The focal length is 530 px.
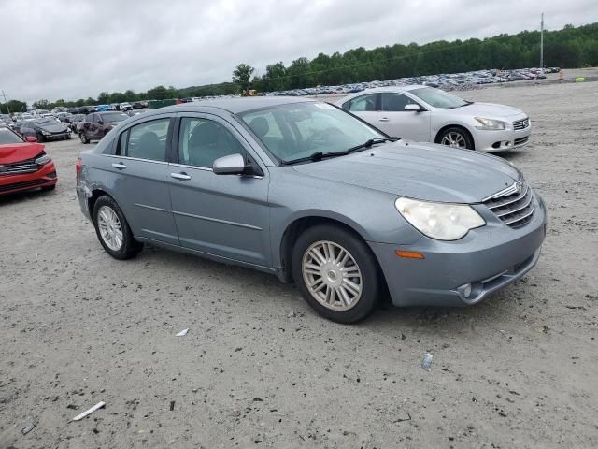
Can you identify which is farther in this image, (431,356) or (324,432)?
(431,356)

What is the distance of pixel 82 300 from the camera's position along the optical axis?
4.88 m

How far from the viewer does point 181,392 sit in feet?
10.7

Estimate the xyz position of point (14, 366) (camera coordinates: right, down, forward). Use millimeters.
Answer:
(-2056, 1023, 3811)

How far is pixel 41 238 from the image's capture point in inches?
289

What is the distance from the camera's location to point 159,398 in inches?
127

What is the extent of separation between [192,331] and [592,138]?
1035 cm

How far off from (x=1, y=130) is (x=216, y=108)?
9163mm

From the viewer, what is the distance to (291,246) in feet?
13.4

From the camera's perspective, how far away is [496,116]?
980cm

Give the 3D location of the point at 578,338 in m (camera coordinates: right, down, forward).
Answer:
(1.83, 0.74, 3.45)

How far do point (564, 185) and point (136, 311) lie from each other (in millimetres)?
6039

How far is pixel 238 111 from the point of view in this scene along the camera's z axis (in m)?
4.60

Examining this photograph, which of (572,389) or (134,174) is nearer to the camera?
(572,389)

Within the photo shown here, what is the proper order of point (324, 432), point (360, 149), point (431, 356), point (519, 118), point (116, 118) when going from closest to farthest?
point (324, 432) → point (431, 356) → point (360, 149) → point (519, 118) → point (116, 118)

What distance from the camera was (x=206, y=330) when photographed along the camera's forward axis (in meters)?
4.05

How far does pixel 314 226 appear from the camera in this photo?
12.5 ft

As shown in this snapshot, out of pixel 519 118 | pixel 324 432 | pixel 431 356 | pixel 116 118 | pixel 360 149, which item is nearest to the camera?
pixel 324 432

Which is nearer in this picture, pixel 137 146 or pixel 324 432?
pixel 324 432

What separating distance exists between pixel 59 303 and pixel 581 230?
5223 mm

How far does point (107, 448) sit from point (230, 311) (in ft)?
5.47

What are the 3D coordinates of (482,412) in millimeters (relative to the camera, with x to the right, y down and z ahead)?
(984, 1004, 2826)

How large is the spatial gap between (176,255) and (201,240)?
133 centimetres
